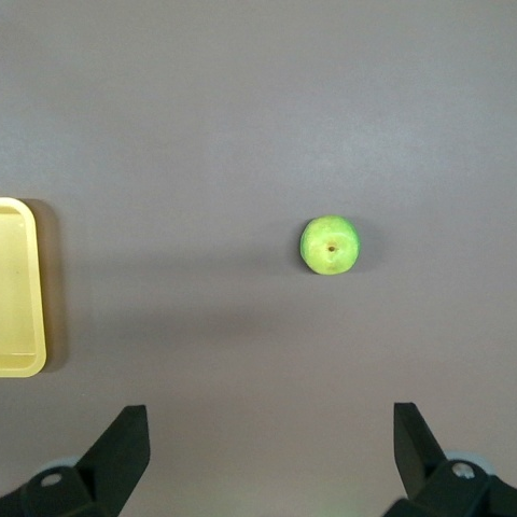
Does the apple at pixel x=331, y=242 lie closer than 700 millimetres to the tips of the claw?
(A) Yes (B) No
Answer:
A
